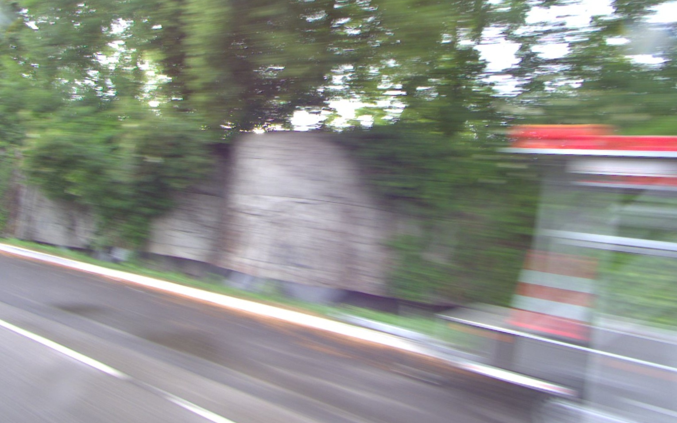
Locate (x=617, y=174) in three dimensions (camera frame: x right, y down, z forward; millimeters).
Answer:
(2225, -278, 3649)

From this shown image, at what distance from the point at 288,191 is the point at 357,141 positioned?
1.91 m

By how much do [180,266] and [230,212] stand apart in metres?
1.93

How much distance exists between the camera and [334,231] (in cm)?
990

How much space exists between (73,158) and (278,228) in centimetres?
586

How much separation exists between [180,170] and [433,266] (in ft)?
22.6

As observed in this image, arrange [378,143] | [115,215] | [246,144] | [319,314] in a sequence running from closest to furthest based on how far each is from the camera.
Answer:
1. [319,314]
2. [378,143]
3. [246,144]
4. [115,215]

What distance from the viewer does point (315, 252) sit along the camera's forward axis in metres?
9.85

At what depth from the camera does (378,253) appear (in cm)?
1026

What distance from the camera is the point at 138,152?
409 inches

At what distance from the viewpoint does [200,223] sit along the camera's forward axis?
12.3 m

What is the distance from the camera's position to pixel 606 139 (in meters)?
3.77

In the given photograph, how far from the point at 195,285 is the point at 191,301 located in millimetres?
1419

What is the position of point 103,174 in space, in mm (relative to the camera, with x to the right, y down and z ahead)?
(-6372, -966, 11581)

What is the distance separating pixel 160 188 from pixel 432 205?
7.54 m

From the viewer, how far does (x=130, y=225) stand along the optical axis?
11.9 meters

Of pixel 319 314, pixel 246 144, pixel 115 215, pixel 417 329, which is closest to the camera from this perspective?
pixel 417 329

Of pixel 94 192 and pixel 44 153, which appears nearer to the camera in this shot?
pixel 44 153

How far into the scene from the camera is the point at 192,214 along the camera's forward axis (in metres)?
12.3

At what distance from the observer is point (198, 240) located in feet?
40.3

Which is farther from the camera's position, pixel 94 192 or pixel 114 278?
pixel 94 192

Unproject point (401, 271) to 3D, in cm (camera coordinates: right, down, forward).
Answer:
(149, 137, 1036)

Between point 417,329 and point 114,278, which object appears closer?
point 417,329
